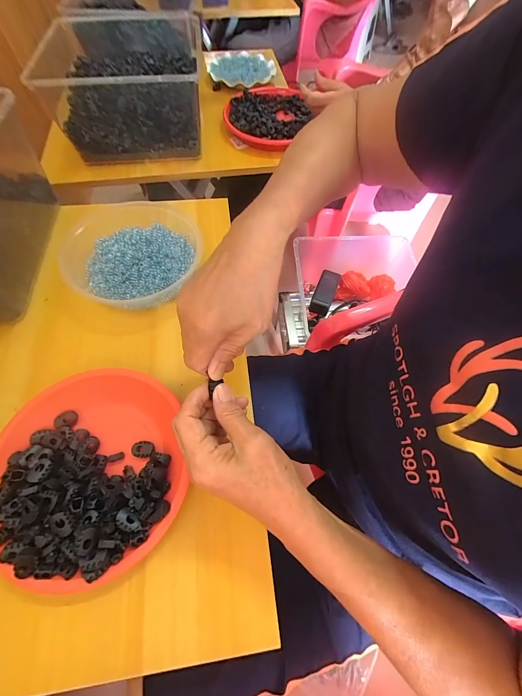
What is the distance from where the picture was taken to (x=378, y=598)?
0.199m

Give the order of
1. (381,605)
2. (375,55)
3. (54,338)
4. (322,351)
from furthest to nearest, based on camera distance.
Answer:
(375,55)
(322,351)
(54,338)
(381,605)

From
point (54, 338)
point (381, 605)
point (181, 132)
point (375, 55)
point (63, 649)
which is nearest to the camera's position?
point (381, 605)

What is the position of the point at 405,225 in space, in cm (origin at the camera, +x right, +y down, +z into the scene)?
(44.4, -37.7, 85.5)

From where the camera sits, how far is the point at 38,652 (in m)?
0.232

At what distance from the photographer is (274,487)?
208 mm

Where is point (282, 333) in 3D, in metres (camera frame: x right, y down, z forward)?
(0.072, -0.050, 0.955)

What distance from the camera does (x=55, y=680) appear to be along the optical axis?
22.5cm

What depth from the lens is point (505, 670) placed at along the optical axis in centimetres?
18.5

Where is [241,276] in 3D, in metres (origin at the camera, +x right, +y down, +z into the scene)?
(-0.015, -0.054, 0.207)

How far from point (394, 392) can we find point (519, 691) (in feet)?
0.645

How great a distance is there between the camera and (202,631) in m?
0.243

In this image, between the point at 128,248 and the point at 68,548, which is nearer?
the point at 68,548

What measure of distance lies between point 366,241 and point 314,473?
580 millimetres

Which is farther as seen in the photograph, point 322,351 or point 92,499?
point 322,351

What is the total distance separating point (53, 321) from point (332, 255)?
2.129ft

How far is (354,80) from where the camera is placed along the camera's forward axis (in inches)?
32.88

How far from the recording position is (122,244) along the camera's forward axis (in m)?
0.391

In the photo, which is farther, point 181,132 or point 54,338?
point 181,132

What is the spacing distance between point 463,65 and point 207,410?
0.328 m

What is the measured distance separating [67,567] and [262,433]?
207mm

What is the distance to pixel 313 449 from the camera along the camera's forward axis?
1.473 feet

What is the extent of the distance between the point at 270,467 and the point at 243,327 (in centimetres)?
10.9
